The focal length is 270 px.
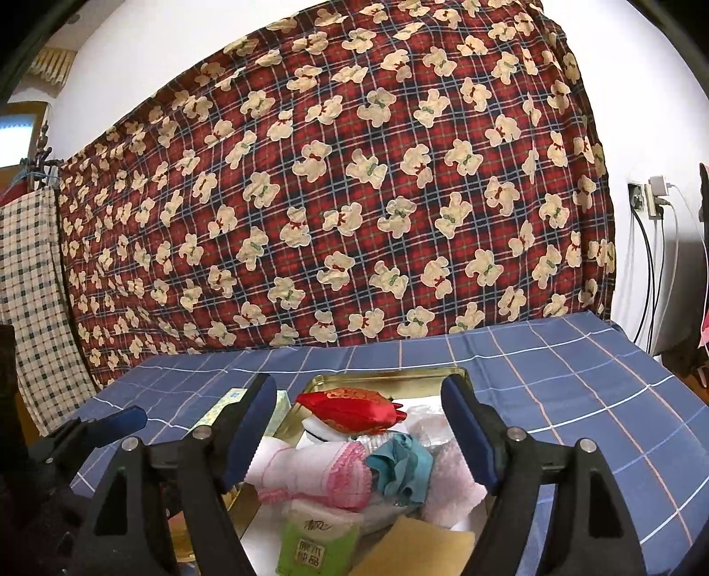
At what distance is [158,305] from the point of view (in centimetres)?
56.5

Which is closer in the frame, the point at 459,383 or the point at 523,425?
the point at 459,383

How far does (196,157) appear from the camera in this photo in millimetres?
462

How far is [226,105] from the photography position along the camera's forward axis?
1.369ft

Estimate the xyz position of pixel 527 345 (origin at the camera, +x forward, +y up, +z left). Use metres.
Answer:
(0.408, -0.071, -0.297)

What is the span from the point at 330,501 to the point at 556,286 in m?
0.564

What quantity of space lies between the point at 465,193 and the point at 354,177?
0.671ft

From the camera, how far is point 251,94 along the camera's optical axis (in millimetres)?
410

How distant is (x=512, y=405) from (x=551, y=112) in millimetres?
575

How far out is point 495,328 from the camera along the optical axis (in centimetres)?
49.3

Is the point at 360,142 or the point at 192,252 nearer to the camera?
the point at 360,142

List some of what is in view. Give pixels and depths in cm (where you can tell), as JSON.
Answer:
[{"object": "gold metal tin", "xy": [390, 381], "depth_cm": 33.7}, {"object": "green tissue pack", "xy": [317, 547]}, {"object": "red satin pouch", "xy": [354, 409], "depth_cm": 21.1}, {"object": "teal cloth", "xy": [401, 465], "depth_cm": 17.4}]

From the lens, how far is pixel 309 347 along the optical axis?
0.555m

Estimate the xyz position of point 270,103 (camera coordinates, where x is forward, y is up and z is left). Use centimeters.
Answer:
(42.0, 40.8, 17.6)

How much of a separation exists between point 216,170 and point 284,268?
0.857 feet

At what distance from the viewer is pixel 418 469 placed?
0.175 m

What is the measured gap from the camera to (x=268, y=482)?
0.560 feet

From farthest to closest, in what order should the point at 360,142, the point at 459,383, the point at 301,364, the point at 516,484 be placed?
1. the point at 301,364
2. the point at 360,142
3. the point at 459,383
4. the point at 516,484
